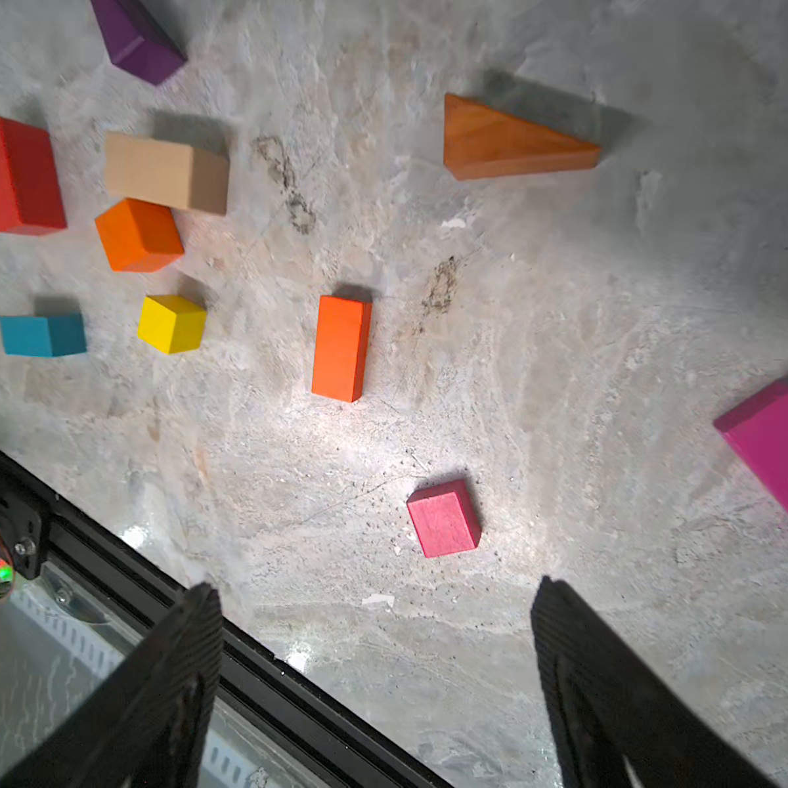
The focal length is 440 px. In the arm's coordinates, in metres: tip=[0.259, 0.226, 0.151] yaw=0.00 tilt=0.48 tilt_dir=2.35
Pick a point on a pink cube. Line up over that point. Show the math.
Pink cube: pixel (444, 519)
Going straight down, the gripper lands at: (466, 459)
Error right in the picture ≈ -0.008 m
Error up in the picture ≈ -0.028 m
Picture right, in the arm's axes = (cos(yaw), sin(yaw)) = (cos(0.00), sin(0.00)) = (1.000, 0.000)
Picture up, in the arm's axes = (-sin(yaw), cos(yaw)) = (0.000, 1.000)
Move = error right × picture right + error up × picture up = -0.008 × (1.000, 0.000) + (-0.028) × (0.000, 1.000) = (-0.008, -0.028) m
Goal = tip + move = (0.259, 0.226) + (-0.008, -0.028) = (0.251, 0.198) m
Length of the move = √((-0.008)² + (-0.028)²) = 0.029 m
Lined up before moving (within 0.02 m)? 0.029 ≥ 0.02, so no
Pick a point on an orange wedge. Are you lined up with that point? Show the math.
Orange wedge: pixel (507, 140)
Going straight down, the gripper lands at: (466, 459)
Error right in the picture ≈ 0.016 m
Error up in the picture ≈ 0.133 m
Picture right, in the arm's axes = (cos(yaw), sin(yaw)) = (cos(0.00), sin(0.00)) = (1.000, 0.000)
Picture up, in the arm's axes = (-sin(yaw), cos(yaw)) = (0.000, 1.000)
Move = error right × picture right + error up × picture up = 0.016 × (1.000, 0.000) + 0.133 × (0.000, 1.000) = (0.016, 0.133) m
Goal = tip + move = (0.259, 0.226) + (0.016, 0.133) = (0.275, 0.359) m
Length of the move = √(0.016² + 0.133²) = 0.134 m
Lined up (within 0.02 m)? 0.134 ≥ 0.02, so no
